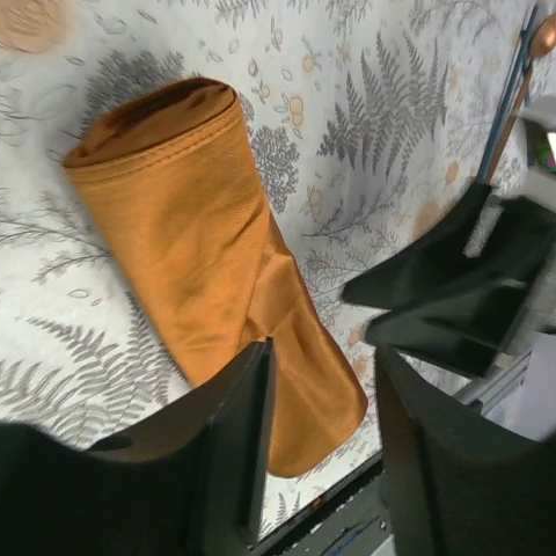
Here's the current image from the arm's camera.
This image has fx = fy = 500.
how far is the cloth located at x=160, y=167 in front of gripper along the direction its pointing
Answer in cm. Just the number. 7.7
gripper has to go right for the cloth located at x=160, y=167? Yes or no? no
